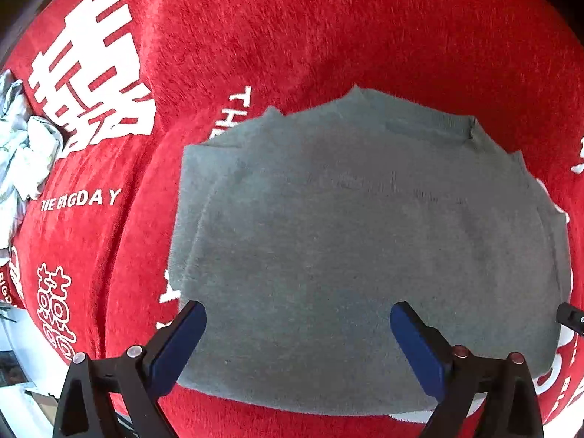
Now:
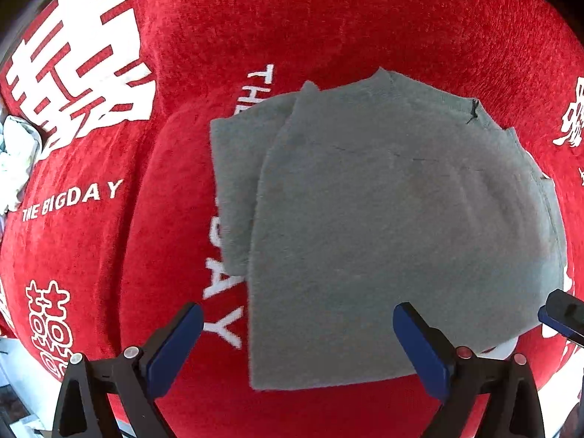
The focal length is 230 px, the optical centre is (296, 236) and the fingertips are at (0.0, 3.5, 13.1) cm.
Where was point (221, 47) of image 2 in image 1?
[201, 73]
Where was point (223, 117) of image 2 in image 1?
[199, 141]
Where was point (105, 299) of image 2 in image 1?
[97, 290]
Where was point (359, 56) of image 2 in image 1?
[330, 76]
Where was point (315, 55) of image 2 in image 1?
[287, 77]
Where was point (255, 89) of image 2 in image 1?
[232, 112]
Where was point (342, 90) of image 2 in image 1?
[310, 112]
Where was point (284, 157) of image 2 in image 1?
[232, 186]
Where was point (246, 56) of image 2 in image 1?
[225, 80]
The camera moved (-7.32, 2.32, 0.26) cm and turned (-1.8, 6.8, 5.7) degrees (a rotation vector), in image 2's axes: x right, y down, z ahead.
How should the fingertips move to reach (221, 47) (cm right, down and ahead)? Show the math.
Same point in image 1: (201, 73)
Lens distortion: too large to triangulate
Depth ≈ 18.2 cm
Right of the camera ≈ -8.5 cm
Down from the camera ≈ -21.4 cm
Offset = (right, down, depth) - fingertips = (-8.5, -21.4, 18.2) - (0.0, 3.5, 13.1) = (-8.5, -24.9, 5.1) cm
Would the fingertips close on that exact spot? no
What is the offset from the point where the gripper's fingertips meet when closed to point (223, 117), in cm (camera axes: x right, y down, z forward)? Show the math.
Same point in image 1: (199, 141)
Lens distortion: too large to triangulate
Depth ≈ 22.1 cm
Right of the camera ≈ -8.2 cm
Down from the camera ≈ -13.3 cm
Offset = (right, down, depth) - fingertips = (-8.2, -13.3, 22.1) - (0.0, 3.5, 13.1) = (-8.2, -16.8, 9.0) cm
Would the fingertips close on that exact spot? no
